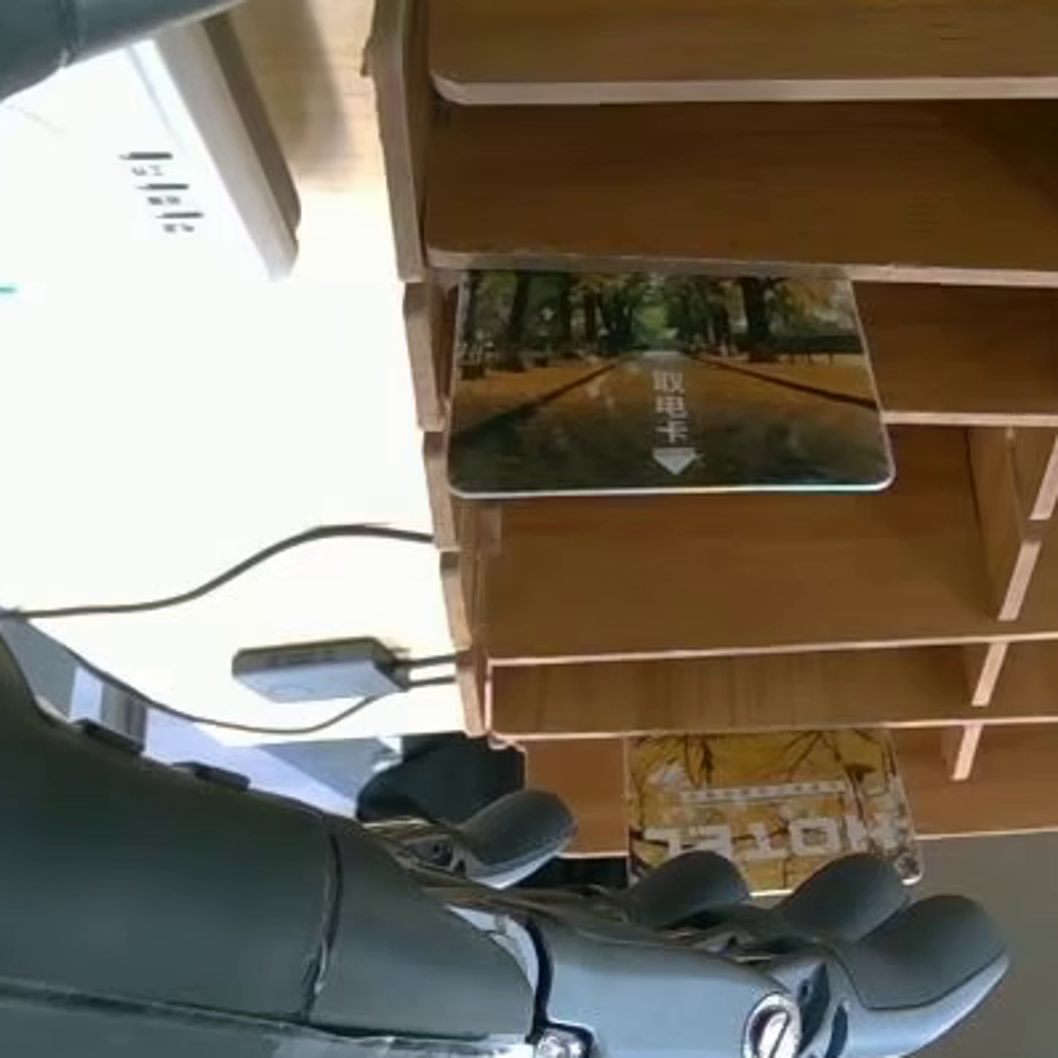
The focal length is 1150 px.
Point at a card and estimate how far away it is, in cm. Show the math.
Location: (646, 382)
Endpoints: (451, 385), (872, 385)
Size in the image = 872 - 451 = 421 px
True size ≈ 5.3 cm
Distance from the camera = focal length · true size / size in the image = 1150 · 5.3 / 421 = 14.5 cm
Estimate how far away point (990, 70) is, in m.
0.14
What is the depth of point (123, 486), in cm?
36.0
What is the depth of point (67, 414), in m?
0.32
